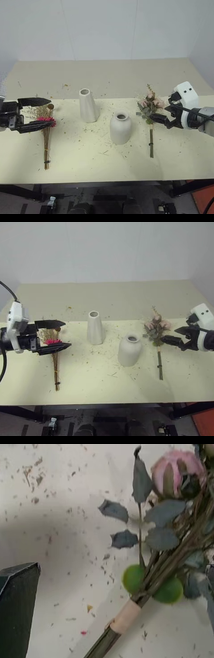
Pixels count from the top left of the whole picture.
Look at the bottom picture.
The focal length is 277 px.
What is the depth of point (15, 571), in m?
0.086
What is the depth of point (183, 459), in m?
0.201
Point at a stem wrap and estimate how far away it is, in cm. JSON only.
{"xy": [125, 617], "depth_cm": 20.7}
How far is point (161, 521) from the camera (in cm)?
21.8
